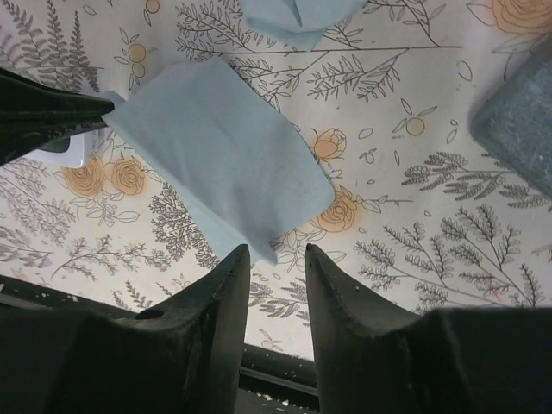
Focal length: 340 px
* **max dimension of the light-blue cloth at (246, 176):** 4.6 in
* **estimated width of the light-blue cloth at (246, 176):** 2.9 in
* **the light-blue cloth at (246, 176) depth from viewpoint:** 8.0 in
